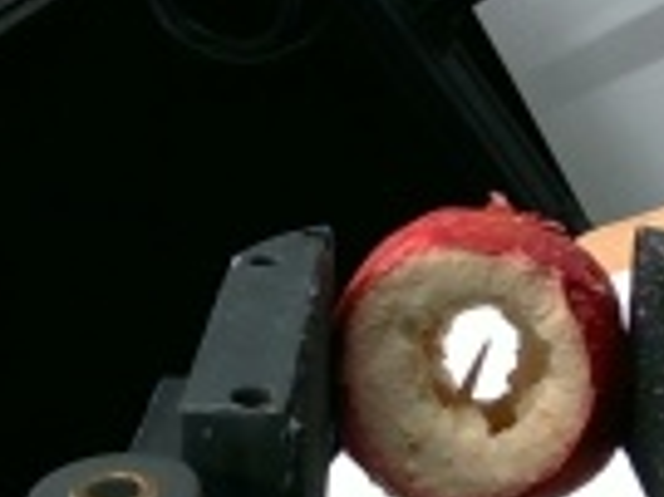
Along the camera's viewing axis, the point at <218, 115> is 55.8 inches out.
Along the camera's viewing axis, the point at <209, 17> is 56.7 inches out.
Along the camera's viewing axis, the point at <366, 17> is 56.4 inches out.
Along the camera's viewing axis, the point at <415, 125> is 60.0 inches out.
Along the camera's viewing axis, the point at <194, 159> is 54.5 inches out.
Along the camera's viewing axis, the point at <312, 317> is 3.6 inches out.
